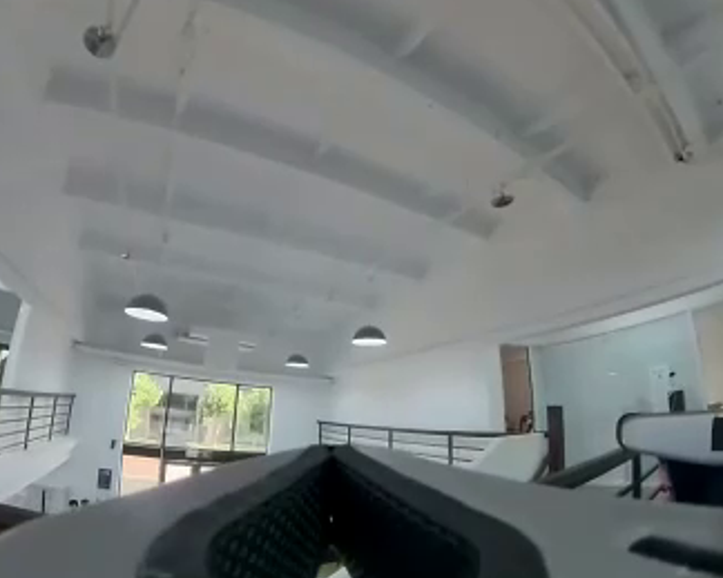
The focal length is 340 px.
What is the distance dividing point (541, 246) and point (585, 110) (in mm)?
2040

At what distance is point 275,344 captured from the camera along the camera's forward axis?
7511mm

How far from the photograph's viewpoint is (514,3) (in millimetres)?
1851

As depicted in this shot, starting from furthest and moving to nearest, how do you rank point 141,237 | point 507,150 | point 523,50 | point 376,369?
point 376,369 > point 141,237 > point 507,150 > point 523,50

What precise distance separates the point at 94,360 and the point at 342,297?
5.488 meters

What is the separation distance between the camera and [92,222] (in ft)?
13.669

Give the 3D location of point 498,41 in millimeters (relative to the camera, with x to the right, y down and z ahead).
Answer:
(1101, -1902, 2177)

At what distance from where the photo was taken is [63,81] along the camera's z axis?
86.56 inches

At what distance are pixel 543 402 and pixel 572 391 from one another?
21.08 inches

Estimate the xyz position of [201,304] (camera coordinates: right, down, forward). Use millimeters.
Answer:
(-3347, 343, 6601)

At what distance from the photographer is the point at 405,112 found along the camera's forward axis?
9.848 ft

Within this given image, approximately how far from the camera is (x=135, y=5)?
143.7cm

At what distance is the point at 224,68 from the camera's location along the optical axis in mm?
2440

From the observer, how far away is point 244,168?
11.853 feet

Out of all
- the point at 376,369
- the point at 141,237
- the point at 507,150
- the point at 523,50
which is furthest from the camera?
the point at 376,369

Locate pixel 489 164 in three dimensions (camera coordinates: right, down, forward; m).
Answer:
(1.481, -1.416, 3.625)

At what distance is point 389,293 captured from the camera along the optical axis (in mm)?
6611

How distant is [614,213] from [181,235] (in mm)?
5907

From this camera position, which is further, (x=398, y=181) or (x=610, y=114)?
(x=398, y=181)

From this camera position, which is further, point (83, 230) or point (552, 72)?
point (83, 230)

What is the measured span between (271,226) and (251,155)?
1588 mm

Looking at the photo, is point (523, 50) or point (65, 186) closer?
point (523, 50)

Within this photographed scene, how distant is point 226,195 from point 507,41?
11.572 feet
